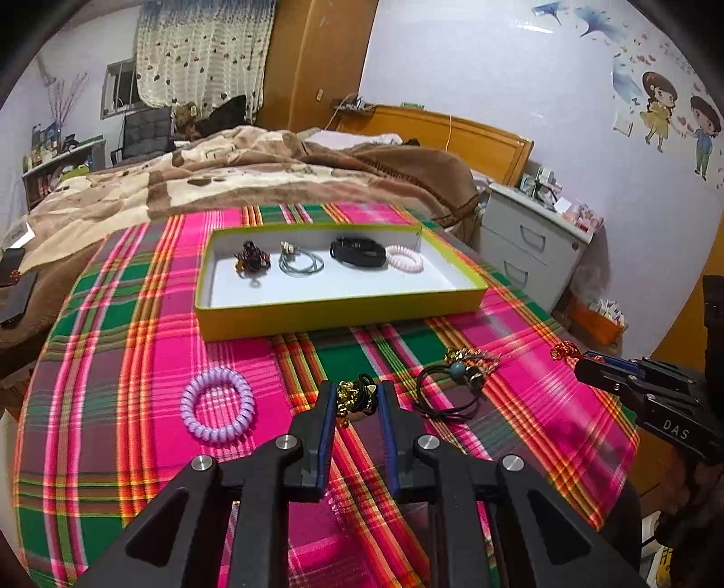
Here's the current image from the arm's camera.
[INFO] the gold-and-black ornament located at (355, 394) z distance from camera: 127 mm
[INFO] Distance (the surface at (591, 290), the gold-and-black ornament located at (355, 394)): 1217 mm
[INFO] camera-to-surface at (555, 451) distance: 164 mm
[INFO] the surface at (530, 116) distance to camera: 905 mm
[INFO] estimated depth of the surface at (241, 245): 299 mm
